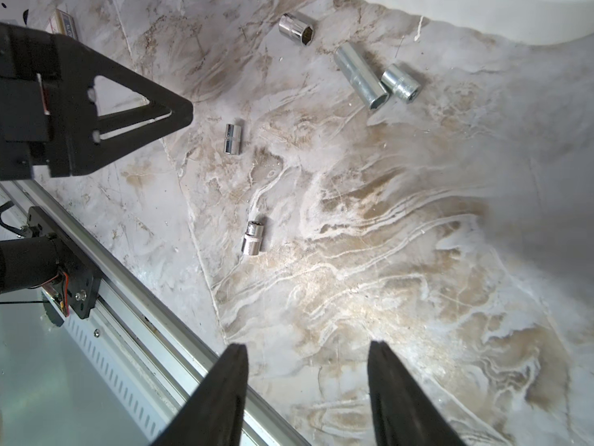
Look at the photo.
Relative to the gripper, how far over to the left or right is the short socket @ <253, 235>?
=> 49 millimeters left, more or less.
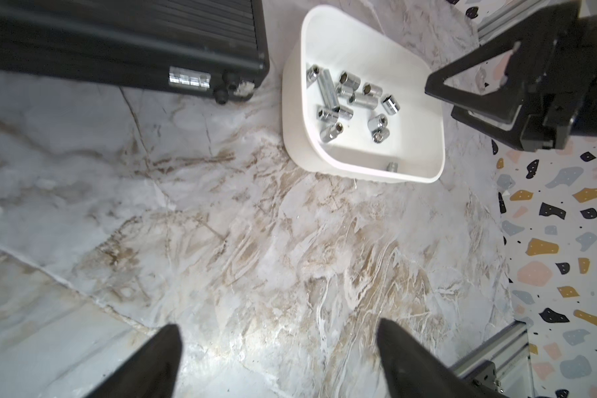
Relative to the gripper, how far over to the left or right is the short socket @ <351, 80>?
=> 98 millimeters right, more or less.
